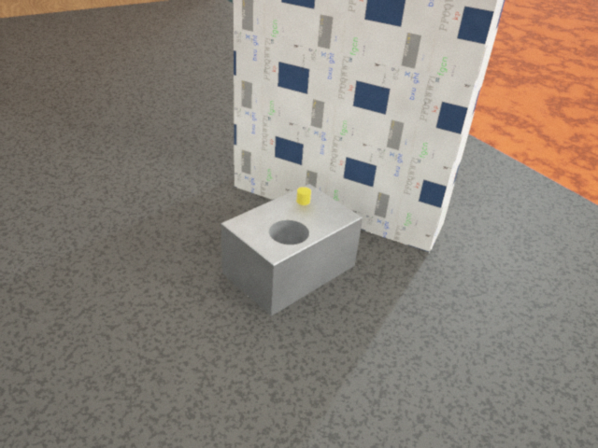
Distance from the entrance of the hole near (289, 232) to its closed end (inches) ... 0.7
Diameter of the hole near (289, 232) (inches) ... 1.1
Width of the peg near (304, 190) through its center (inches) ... 0.4
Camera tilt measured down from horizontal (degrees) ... 37
